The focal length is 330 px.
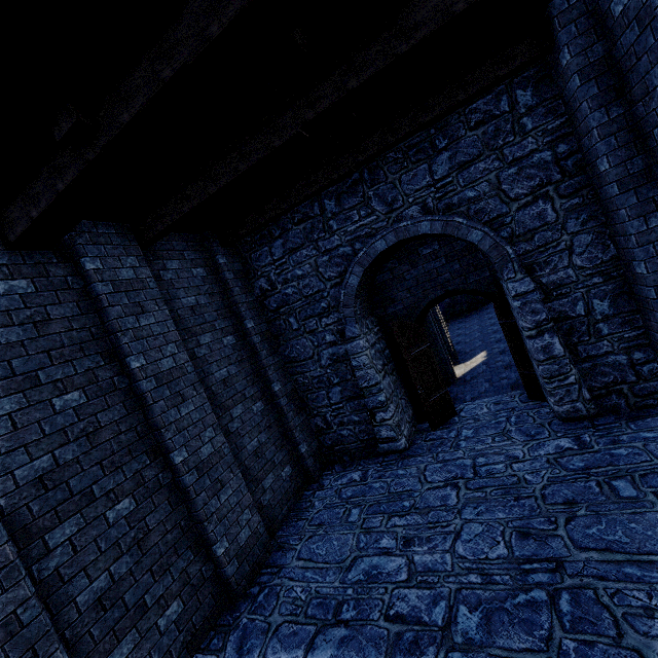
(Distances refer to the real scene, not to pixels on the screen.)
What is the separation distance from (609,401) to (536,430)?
1209 mm

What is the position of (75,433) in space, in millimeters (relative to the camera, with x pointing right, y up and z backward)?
(-3056, -1258, -3967)

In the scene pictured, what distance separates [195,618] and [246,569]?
859 mm

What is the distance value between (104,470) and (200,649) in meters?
2.70

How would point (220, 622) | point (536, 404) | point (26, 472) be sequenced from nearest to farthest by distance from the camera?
point (26, 472) < point (220, 622) < point (536, 404)

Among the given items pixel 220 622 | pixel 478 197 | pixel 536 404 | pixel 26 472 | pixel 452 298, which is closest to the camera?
pixel 26 472

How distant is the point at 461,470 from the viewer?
5.72 metres

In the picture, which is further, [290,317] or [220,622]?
[290,317]

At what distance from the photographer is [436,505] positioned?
5137 millimetres

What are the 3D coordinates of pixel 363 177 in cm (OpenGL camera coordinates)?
(65, 286, -621)

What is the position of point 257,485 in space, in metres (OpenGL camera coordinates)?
(-1.33, -2.91, -6.11)

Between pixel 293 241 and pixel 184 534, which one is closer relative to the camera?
pixel 184 534

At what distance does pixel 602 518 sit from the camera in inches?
150

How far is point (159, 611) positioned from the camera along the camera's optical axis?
4.10 metres

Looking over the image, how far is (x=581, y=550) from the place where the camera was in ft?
11.7

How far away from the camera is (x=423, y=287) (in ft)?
24.5

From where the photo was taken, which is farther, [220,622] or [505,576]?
[220,622]

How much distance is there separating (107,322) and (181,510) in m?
2.89

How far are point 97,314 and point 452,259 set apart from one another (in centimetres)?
657

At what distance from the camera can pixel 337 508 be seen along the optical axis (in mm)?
6102

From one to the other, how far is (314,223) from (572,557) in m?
6.36

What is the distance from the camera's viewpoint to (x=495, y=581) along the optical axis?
3623 millimetres

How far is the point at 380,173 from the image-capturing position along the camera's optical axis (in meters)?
6.08
